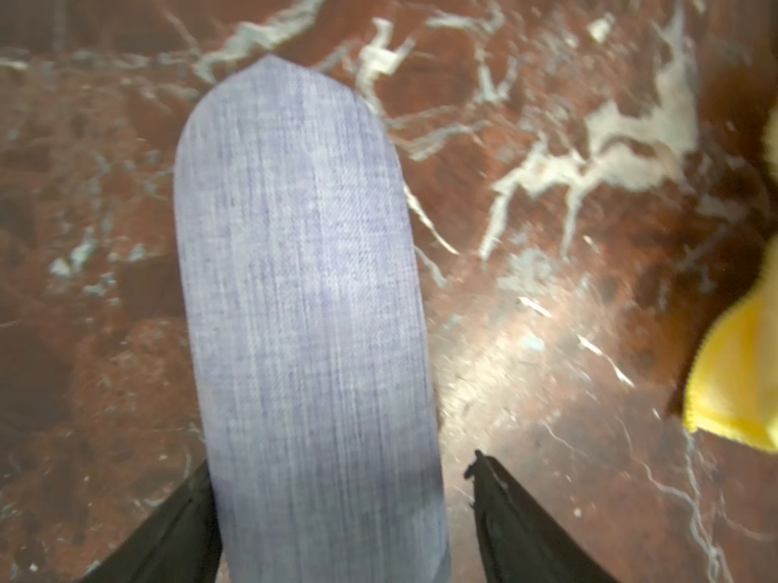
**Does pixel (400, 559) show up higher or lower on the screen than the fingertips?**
lower

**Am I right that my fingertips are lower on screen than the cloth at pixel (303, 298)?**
yes

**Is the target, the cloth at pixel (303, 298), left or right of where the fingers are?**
left

